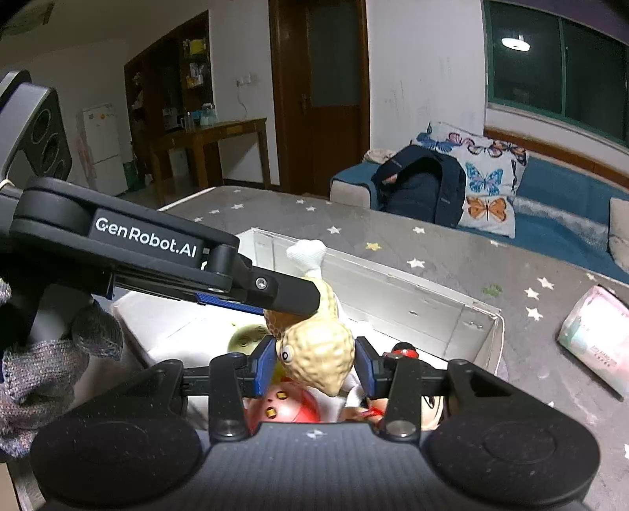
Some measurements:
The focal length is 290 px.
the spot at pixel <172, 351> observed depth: 0.261 meters.
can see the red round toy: Yes.
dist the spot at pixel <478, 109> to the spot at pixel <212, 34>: 2.485 meters.
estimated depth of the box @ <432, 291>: 0.225 meters.
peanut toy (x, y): <314, 357>
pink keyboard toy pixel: Not in view.
